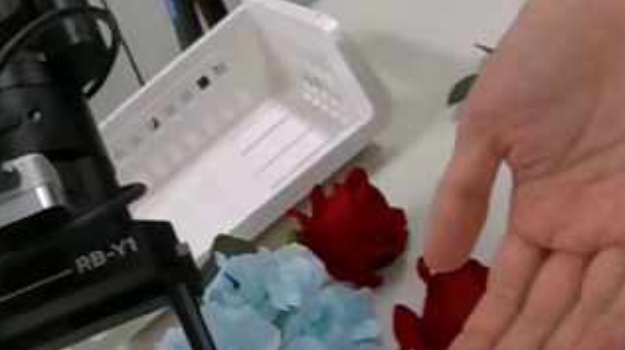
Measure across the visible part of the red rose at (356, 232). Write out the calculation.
Real size ≈ 8.3 cm
Edge pixels: (315, 188), (387, 265)
Size in pixels = sqrt((387 - 315)^2 + (265 - 188)^2) = 105 px
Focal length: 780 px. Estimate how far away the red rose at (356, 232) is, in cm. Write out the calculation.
Distance from the camera = focal length * real size / size in pixels = 780 * 8.3 / 105 = 61.7 cm
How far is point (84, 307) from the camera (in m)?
0.348
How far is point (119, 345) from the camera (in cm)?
70.8
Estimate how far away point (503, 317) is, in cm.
29.5
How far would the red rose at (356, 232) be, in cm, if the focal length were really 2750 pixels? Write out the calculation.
Distance from the camera = focal length * real size / size in pixels = 2750 * 8.3 / 105 = 217.4 cm
